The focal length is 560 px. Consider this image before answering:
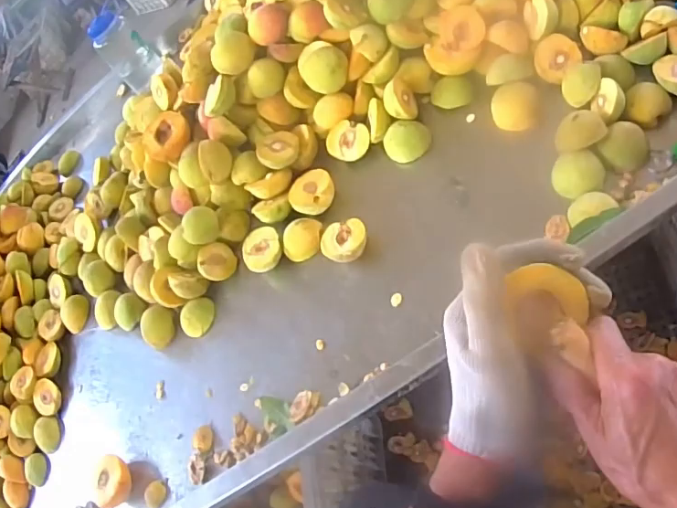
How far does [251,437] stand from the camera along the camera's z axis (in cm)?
65.0

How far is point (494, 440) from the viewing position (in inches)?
12.67

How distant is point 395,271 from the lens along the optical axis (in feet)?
2.159

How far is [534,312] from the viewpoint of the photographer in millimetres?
319

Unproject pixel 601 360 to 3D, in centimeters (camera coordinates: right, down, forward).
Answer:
(15.1, 6.4, 29.8)

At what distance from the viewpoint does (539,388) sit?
32.0 centimetres

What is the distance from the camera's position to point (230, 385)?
70.6 centimetres

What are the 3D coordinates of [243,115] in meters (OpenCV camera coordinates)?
(-0.152, -0.203, 0.830)

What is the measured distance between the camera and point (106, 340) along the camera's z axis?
2.909 ft

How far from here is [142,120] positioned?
97.7cm

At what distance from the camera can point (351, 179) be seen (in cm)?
75.6
